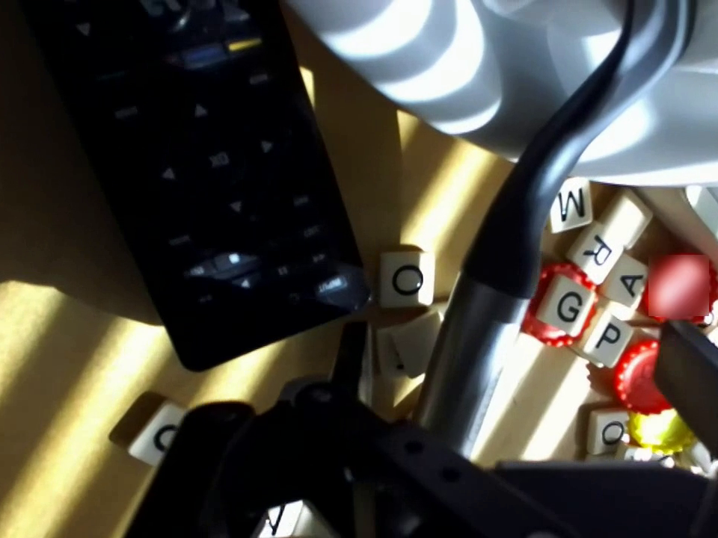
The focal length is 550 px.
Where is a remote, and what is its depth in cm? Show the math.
Pixel: (176, 75)
Opposite edges: (103, 188), (310, 108)
Size in pixels = √((310 - 103)² + (188 - 108)²) = 222 px
Real size ≈ 5.3 cm
Depth = focal length × real size / size in pixels = 550 × 5.3 / 222 = 13.1 cm
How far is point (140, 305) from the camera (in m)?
0.159
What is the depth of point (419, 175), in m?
0.185
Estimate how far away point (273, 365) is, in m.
0.177
